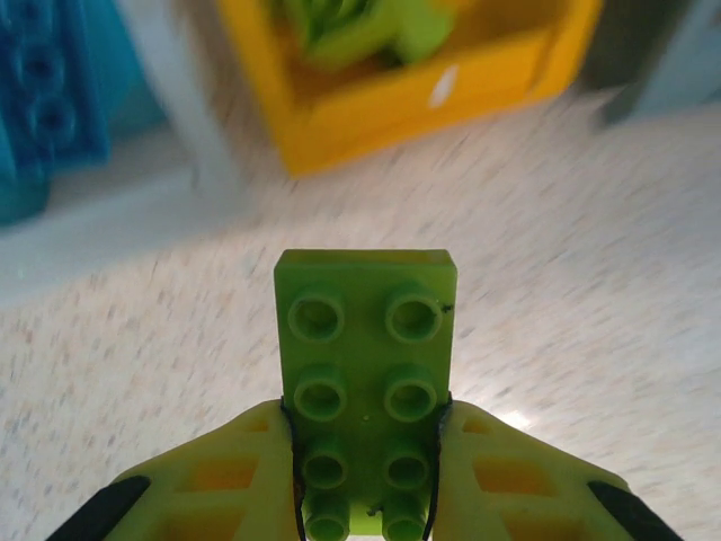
In terms of depth, which comes first from the camera: the bench located at (x=586, y=292) or the green brick located at (x=367, y=327)?
Options: the green brick | the bench
the green brick
What is the Euclidean distance between the green brick located at (x=367, y=327) and the yellow bin located at (x=372, y=113)? Round it.
4in.
Pixel (x=478, y=81) is how far from the camera?
Options: 31in | 6in | 14in | 67in
6in
How far away does the yellow bin located at (x=372, y=113) sit from the point where this was shot?
Options: 6in | 14in
6in
Depth estimate for pixel (x=570, y=429), please.
Options: 4in | 19in | 9in | 41in
9in
depth from camera for pixel (x=526, y=313)
Options: 8in | 18in
8in
